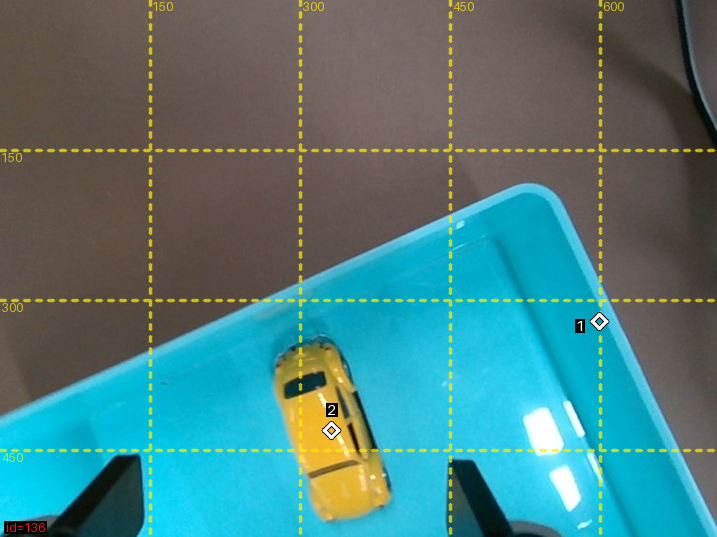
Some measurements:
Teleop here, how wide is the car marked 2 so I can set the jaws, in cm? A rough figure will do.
Maybe 5 centimetres.
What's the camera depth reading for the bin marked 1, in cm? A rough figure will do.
Estimated at 22 centimetres.
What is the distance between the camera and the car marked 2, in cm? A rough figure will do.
I'd say 30 centimetres.
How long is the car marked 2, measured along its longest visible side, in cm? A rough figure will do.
Estimated 11 centimetres.
